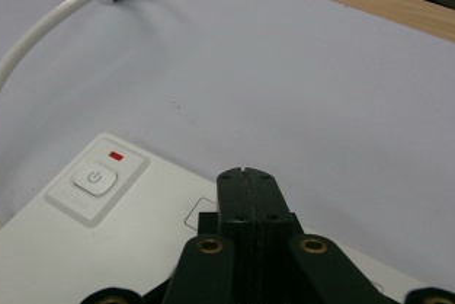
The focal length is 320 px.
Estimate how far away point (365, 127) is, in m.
0.184
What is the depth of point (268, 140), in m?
0.179
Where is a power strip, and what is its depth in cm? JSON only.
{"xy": [98, 236], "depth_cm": 12.0}
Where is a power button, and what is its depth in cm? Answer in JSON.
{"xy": [95, 178], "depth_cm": 13.3}
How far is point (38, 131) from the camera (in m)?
0.186
